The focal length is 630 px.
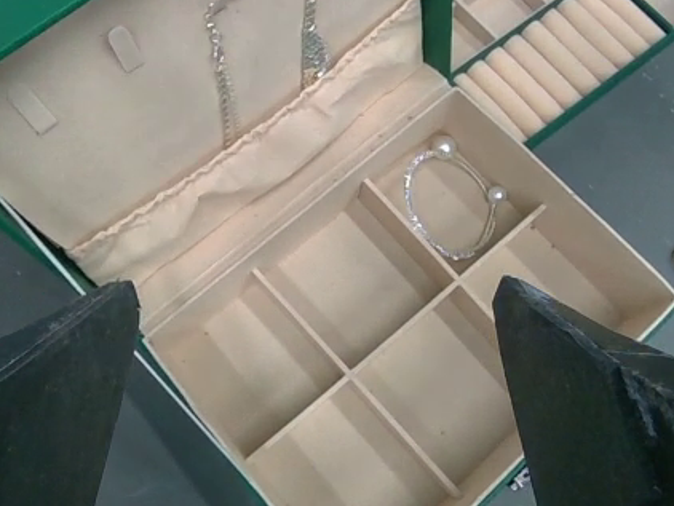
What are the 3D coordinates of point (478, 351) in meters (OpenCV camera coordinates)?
(0.082, 0.057, 0.370)

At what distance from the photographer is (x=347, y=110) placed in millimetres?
328

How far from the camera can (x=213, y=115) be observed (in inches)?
10.91

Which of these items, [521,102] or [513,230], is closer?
[513,230]

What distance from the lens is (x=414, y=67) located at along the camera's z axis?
1.163 feet

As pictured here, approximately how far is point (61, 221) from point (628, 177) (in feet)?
1.13

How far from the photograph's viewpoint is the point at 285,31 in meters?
0.27

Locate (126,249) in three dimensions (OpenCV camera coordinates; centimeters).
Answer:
(-9.9, -0.2, 28.9)

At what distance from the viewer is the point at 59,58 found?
20.4 centimetres

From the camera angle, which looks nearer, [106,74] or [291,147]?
[106,74]

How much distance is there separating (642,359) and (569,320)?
0.02 metres

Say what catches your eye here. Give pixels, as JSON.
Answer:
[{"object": "thin silver beaded bracelet", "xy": [452, 203]}]

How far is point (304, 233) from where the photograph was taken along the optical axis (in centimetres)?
36.8

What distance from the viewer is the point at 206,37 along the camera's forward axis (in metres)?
0.24

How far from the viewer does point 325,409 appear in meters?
0.36

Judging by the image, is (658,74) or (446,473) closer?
(446,473)

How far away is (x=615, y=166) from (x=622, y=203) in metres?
0.03

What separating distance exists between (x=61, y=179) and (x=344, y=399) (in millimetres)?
199
